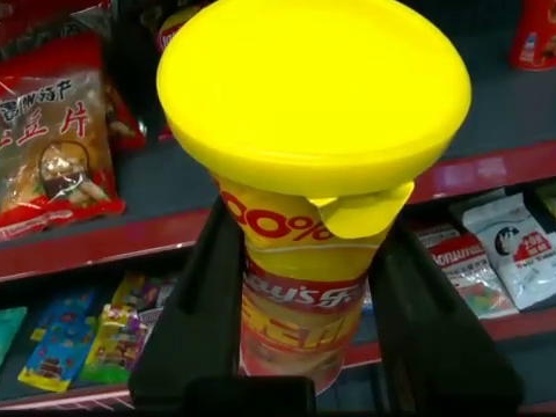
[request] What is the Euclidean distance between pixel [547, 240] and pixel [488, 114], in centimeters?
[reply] 44.8
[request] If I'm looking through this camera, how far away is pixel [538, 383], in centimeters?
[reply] 97.3
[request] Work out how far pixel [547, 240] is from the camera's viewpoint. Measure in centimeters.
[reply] 75.5
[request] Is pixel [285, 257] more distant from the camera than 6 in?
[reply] No.
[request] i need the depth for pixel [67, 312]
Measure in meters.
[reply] 0.857
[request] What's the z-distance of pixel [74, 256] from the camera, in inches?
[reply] 17.8
